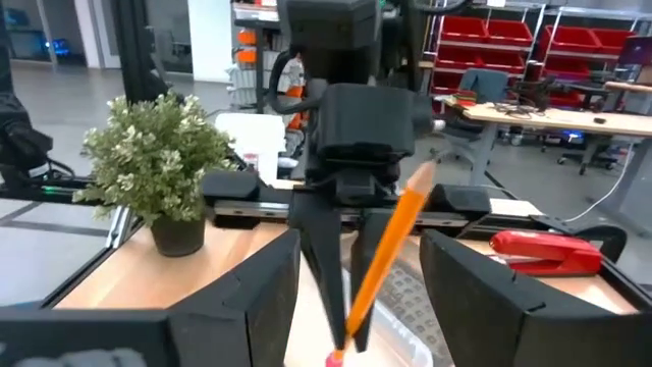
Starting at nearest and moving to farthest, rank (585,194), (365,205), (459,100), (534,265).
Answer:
(365,205) < (534,265) < (459,100) < (585,194)

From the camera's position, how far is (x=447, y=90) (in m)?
3.85

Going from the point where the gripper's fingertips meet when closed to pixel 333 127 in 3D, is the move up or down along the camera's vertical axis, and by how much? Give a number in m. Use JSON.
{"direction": "up", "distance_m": 0.048}

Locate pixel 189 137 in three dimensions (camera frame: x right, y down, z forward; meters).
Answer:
(-0.161, -0.057, 0.385)

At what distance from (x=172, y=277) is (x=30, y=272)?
168.1cm

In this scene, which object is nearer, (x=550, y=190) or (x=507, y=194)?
(x=507, y=194)

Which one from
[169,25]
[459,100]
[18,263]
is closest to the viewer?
[18,263]

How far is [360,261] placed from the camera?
0.652ft

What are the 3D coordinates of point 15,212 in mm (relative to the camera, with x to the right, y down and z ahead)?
(-1924, 167, 2014)

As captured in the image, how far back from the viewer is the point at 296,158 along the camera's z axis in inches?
124.14

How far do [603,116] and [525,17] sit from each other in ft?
6.50

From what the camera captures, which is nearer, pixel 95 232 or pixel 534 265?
pixel 534 265

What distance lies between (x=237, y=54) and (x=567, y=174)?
3488 millimetres

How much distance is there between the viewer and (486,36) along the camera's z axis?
372.3 cm

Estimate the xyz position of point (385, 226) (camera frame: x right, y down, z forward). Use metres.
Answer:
(0.034, 0.024, 0.195)

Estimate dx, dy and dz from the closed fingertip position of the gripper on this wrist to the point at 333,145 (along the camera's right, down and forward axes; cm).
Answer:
(-0.7, -3.9, 5.9)

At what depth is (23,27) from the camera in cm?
453.7

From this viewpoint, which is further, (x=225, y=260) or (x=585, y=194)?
(x=585, y=194)

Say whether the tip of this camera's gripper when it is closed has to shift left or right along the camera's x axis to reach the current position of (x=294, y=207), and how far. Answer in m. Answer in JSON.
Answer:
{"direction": "left", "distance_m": 0.030}

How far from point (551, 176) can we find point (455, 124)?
1167 mm

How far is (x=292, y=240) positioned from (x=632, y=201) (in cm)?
378.1

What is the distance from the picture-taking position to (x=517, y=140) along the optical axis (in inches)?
171.37

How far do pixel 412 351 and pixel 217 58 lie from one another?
16.958 feet

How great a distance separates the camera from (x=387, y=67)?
0.784ft

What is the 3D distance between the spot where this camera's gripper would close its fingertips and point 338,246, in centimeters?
8.4

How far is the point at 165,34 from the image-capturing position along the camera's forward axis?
189.68 inches

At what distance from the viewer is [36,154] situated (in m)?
0.56
